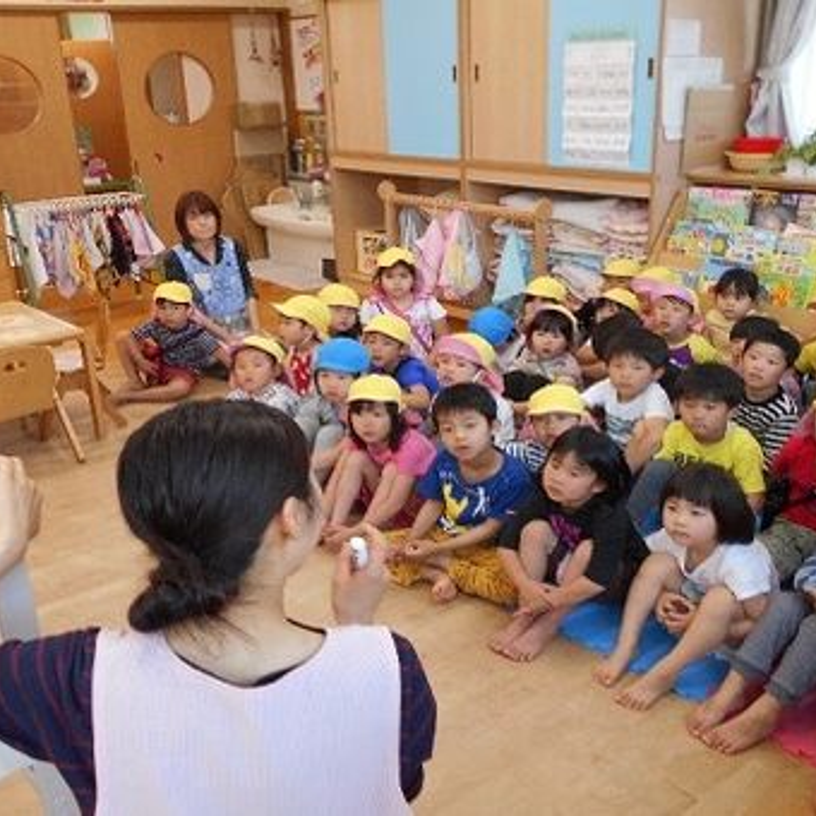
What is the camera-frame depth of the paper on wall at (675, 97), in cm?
369.1
